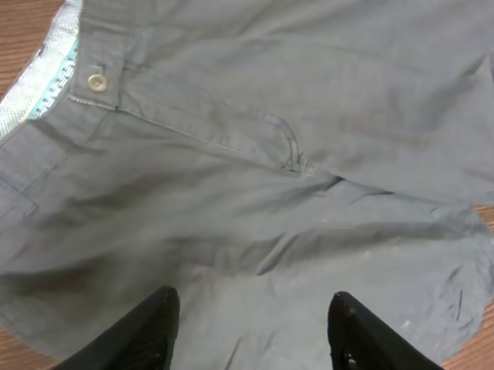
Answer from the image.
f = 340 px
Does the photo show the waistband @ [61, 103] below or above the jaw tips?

above

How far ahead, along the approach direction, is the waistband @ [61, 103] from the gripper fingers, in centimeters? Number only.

20.3

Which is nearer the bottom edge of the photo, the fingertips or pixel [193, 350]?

pixel [193, 350]

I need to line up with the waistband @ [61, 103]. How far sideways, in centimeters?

left by 16.0

